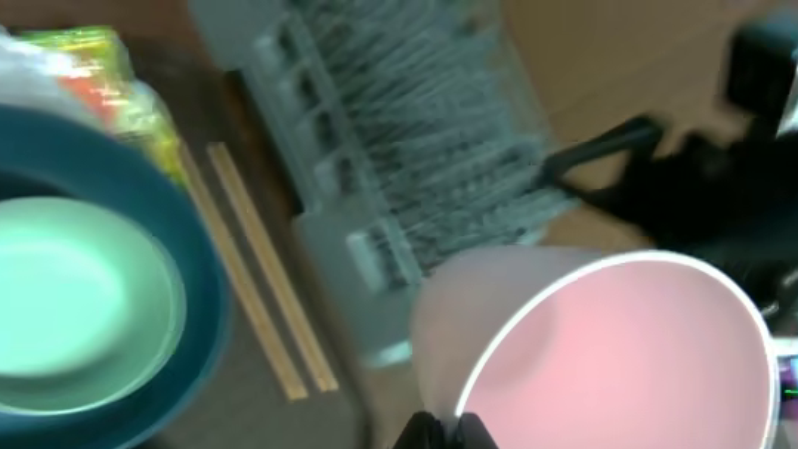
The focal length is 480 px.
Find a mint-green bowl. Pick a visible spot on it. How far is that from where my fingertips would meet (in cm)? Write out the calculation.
Where the fingertips would meet: pixel (434, 435), depth ≈ 9.5 cm
Mint-green bowl: pixel (73, 285), depth ≈ 30.0 cm
Forward = object depth - fingertip depth = 30.0 - 9.5 = 20.5 cm
Right of the fingertips ≈ -23.1 cm
Down from the fingertips ≈ -2.1 cm
Total distance = √(forward² + right² + down²) = √(20.5² + (-23.1)² + (-2.1)²) = 31.0 cm
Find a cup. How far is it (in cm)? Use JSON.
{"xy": [602, 353], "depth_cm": 14.9}
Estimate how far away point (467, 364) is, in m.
0.087
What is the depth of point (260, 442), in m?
0.375
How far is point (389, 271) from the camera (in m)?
0.440
